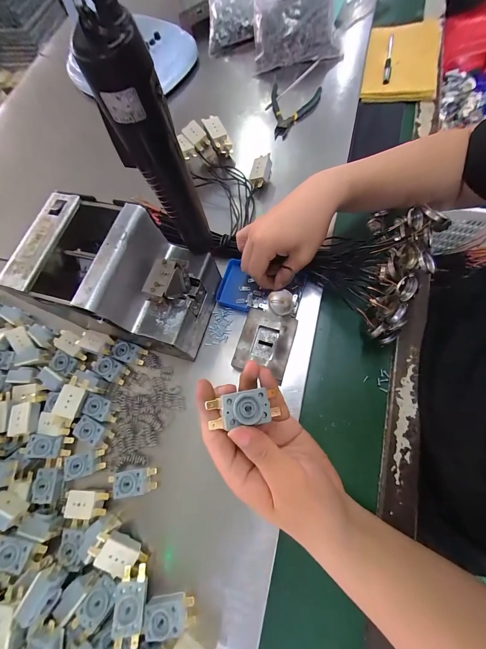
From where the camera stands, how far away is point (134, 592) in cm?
26.0

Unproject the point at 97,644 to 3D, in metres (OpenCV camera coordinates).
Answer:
(-0.141, 0.311, 0.256)

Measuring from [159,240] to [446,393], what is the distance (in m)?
0.365

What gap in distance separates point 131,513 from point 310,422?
23.9cm

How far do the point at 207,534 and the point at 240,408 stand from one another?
8.01 inches

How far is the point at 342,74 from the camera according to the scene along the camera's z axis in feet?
1.780

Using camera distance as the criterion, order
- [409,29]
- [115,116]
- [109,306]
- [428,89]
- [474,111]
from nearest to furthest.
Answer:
[115,116], [109,306], [428,89], [409,29], [474,111]

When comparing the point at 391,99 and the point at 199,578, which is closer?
the point at 199,578

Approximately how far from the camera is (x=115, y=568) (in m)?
0.274

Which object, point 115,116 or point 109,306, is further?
point 109,306

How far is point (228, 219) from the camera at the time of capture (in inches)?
19.64

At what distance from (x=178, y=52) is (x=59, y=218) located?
0.561 m

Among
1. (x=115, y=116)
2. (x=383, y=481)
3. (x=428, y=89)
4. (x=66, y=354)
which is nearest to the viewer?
(x=115, y=116)

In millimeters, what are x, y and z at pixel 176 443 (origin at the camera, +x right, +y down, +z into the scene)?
(-85, 152, 336)

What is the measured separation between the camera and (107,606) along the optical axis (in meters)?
0.268

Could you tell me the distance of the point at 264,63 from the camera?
537 millimetres

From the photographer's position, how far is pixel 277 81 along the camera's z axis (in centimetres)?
54.9

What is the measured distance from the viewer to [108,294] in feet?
0.855

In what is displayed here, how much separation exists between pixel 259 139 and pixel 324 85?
0.919ft

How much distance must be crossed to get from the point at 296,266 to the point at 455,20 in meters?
1.350

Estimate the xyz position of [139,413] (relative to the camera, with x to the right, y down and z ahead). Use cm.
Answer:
(-13.4, 11.4, 34.1)

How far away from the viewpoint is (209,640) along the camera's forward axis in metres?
0.262

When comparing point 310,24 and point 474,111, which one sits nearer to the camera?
point 310,24
